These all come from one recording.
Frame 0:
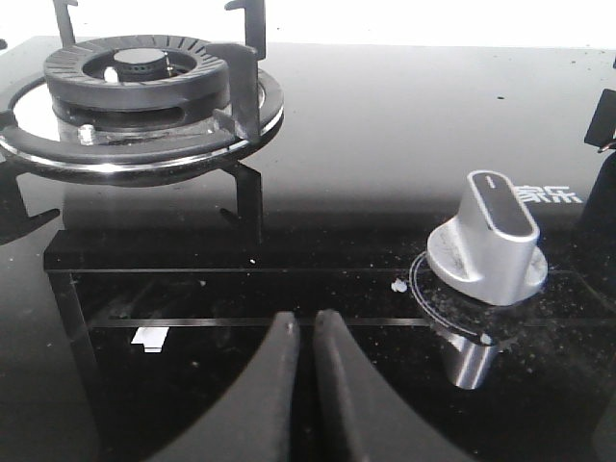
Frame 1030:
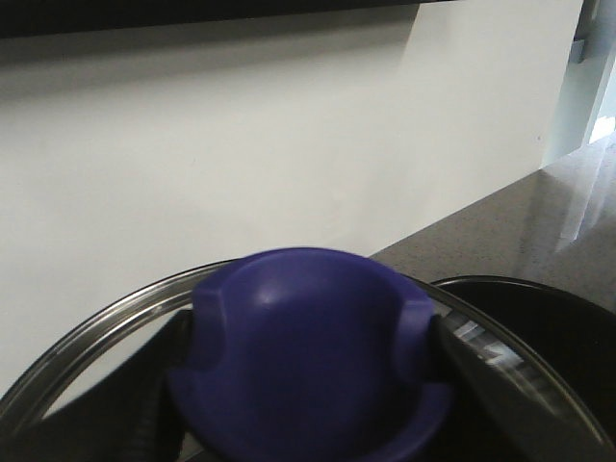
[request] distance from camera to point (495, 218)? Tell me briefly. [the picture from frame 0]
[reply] Roughly 15.6 cm.
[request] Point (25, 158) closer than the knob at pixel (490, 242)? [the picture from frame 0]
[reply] No.
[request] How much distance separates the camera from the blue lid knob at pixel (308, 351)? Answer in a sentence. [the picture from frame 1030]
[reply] I'd say 10.8 cm.
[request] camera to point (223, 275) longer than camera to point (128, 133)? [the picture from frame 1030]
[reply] No.
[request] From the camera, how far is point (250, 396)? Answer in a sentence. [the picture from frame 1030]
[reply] I'd say 9.9 cm.
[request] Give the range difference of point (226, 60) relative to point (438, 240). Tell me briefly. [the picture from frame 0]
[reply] 5.6 cm farther.
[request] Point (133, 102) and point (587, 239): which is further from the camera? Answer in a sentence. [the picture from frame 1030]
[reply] That's point (587, 239).
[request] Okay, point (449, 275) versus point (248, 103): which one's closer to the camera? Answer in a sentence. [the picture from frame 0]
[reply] Point (449, 275) is closer to the camera.
